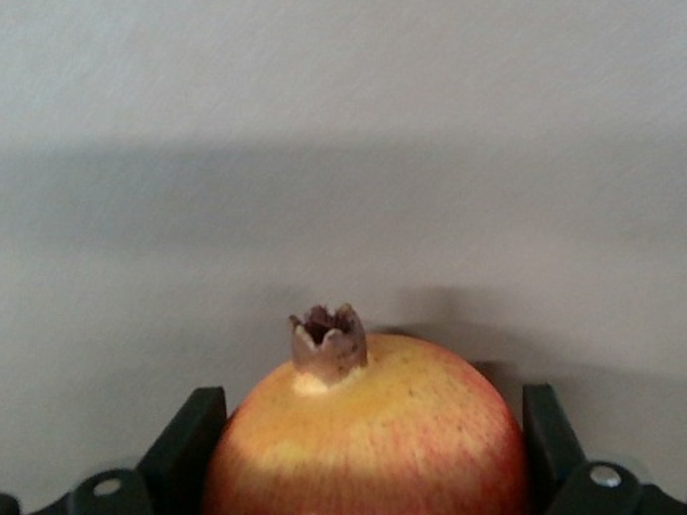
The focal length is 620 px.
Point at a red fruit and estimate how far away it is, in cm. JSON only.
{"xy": [381, 455], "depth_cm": 11.4}
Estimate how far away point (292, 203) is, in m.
0.161
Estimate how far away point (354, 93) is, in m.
0.155
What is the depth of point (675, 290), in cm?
14.8
